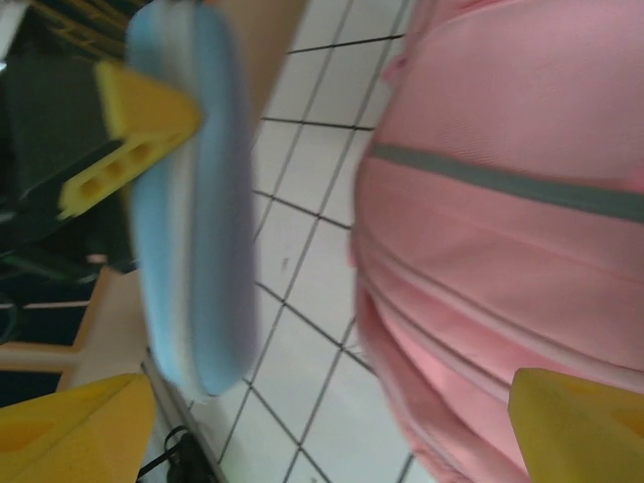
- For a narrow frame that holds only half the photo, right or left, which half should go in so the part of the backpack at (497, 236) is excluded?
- left
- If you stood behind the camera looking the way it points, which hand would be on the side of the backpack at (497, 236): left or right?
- right
